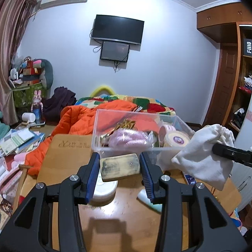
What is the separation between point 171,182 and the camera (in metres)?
0.07

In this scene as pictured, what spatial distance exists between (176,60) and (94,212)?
2164mm

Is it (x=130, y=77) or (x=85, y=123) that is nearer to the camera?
(x=85, y=123)

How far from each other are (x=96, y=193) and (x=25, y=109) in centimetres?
178.3

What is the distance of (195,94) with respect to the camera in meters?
2.02

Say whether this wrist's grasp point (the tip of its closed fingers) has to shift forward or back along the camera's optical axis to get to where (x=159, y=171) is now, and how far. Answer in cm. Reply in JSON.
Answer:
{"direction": "back", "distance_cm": 4.1}

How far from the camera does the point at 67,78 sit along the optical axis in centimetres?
157.1

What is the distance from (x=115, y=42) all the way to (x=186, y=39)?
1.26 m

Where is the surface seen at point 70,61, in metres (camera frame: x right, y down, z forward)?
(-0.826, -0.980, 1.459)

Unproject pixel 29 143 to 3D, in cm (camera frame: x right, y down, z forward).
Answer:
(-57.7, 10.6, 53.4)

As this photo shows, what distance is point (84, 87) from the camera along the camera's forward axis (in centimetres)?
169.9

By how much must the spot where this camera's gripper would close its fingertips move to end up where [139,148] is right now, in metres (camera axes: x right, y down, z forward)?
(0.030, 0.004, 0.067)

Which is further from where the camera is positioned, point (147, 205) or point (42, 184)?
point (147, 205)

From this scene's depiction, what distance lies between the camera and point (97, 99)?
104.4 centimetres

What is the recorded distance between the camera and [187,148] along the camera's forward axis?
0.17 metres

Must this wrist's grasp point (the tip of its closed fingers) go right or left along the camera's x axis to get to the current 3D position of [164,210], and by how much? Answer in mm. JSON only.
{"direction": "right", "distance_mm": 29}

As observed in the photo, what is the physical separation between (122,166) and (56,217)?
152 mm

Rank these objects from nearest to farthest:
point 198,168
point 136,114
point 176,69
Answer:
point 198,168 → point 136,114 → point 176,69

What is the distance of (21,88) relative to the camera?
42.38 inches

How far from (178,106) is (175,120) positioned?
196.7 cm

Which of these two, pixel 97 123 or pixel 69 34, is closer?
pixel 97 123

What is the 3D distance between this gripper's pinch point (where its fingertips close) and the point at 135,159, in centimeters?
2.1

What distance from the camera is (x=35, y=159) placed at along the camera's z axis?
1.117 ft

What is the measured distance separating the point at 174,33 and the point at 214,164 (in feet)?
7.10

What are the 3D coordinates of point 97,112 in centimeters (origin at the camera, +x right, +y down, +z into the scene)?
(-7.2, -3.6, 29.9)

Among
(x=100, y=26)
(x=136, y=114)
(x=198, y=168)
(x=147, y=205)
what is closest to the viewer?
(x=198, y=168)

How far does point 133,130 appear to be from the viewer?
0.20 meters
